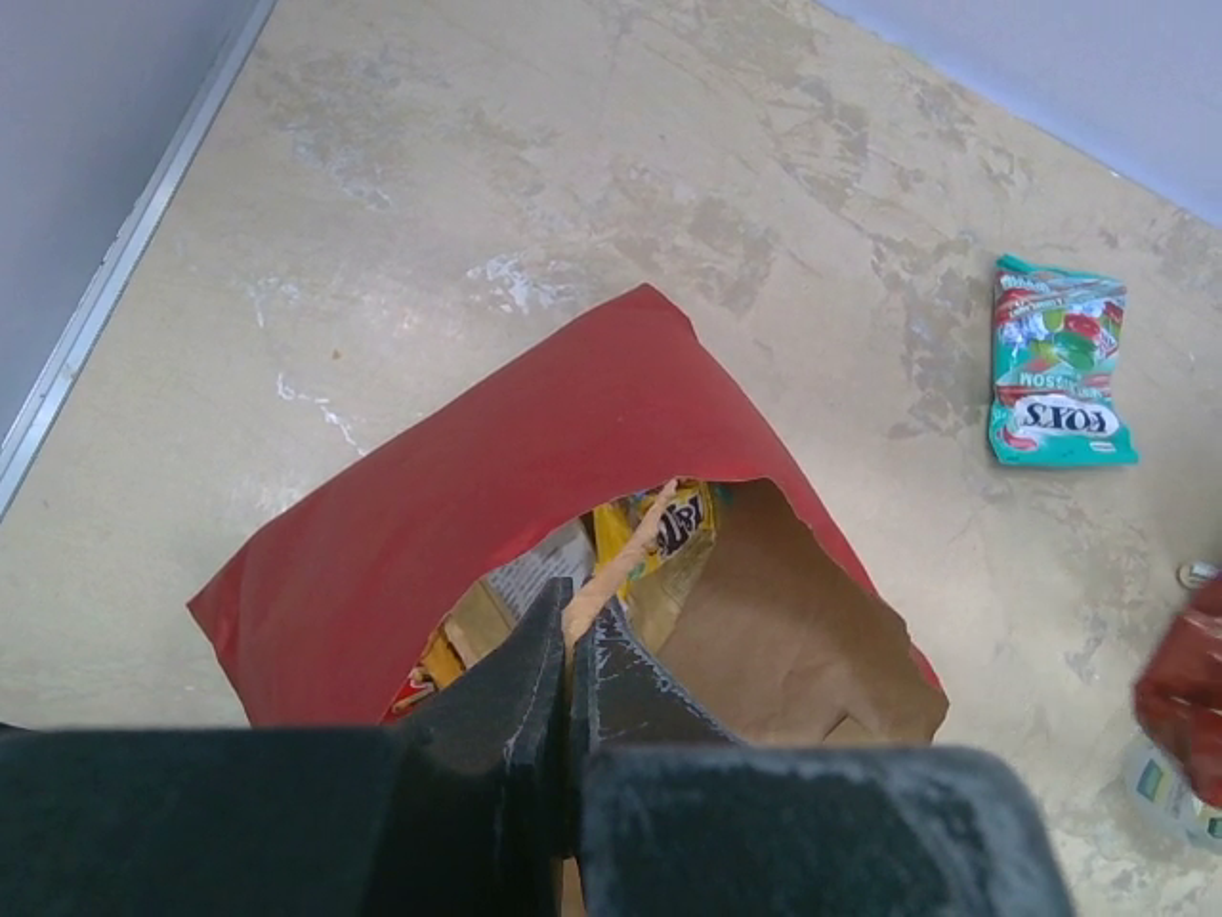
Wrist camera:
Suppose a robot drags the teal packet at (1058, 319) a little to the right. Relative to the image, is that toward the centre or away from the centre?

away from the centre

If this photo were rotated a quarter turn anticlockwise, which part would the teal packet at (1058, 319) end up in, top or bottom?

top

